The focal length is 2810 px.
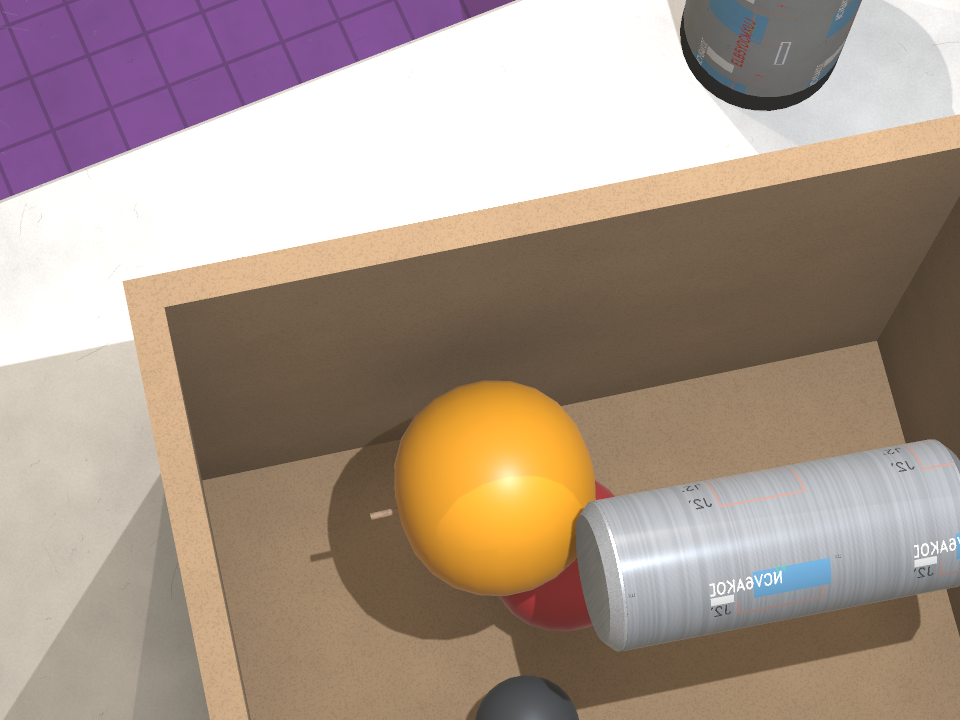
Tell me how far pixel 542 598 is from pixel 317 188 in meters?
0.21

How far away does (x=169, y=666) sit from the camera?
108.8cm

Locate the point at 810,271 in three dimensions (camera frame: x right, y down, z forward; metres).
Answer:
(0.120, -0.032, 1.024)

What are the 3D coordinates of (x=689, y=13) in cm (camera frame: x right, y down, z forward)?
(8.5, -14.1, 114.4)

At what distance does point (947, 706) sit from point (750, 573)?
17.2 centimetres

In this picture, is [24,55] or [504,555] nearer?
[504,555]

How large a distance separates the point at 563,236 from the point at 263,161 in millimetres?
260

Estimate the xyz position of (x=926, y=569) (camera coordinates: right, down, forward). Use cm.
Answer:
(15.5, 7.3, 97.5)

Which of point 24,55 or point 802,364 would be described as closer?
point 802,364

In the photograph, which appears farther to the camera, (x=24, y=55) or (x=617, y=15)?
(x=24, y=55)

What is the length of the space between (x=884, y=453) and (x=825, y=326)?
4.76 inches

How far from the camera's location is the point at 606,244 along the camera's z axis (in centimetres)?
94.1

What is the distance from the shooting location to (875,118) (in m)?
1.17

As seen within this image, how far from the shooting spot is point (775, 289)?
1035 mm

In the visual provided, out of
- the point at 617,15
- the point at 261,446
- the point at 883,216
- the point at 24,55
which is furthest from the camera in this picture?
the point at 24,55

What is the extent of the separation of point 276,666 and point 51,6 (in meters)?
0.84

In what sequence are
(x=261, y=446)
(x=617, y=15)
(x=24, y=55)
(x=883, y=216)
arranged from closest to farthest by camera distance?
1. (x=883, y=216)
2. (x=261, y=446)
3. (x=617, y=15)
4. (x=24, y=55)

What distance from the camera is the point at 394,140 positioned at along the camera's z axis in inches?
45.55

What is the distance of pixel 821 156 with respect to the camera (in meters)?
0.93

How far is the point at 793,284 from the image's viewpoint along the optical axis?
1034 millimetres

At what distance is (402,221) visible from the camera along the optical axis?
3.762ft

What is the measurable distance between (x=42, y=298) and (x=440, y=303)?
23.5 cm

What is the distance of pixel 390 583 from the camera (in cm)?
109.8
